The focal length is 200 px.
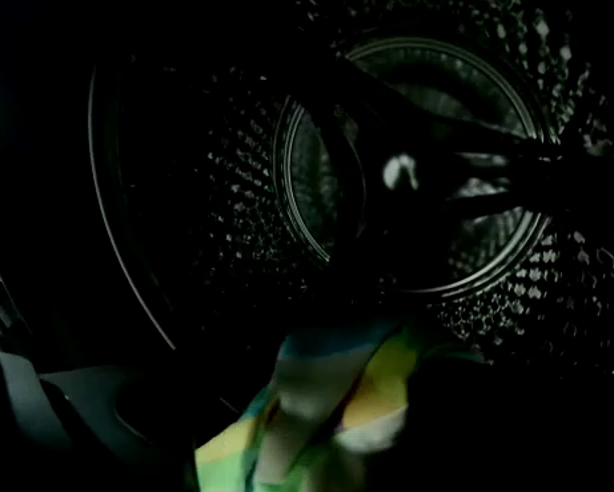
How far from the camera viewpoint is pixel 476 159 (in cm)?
25.9

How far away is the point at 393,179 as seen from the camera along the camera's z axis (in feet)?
1.210

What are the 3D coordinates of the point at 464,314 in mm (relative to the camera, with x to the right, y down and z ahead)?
(293, 124, 307)

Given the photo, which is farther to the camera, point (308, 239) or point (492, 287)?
point (308, 239)

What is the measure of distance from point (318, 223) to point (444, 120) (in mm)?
320

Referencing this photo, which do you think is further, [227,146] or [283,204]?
[283,204]

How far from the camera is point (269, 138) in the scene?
381 millimetres

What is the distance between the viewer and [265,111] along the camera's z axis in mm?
336

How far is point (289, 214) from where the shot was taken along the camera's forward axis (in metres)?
0.478

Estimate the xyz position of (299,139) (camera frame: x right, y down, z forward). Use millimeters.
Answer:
(-17, -231, 409)

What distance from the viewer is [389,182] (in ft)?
1.227

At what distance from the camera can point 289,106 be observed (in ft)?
1.195

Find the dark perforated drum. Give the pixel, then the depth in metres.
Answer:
(442, 156), 0.291 metres

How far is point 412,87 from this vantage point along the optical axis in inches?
10.34

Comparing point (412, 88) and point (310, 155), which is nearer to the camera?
point (412, 88)

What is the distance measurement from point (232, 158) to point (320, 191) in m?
0.198

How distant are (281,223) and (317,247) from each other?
4.06 inches

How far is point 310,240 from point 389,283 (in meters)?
0.208

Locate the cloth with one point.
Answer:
(297, 488)
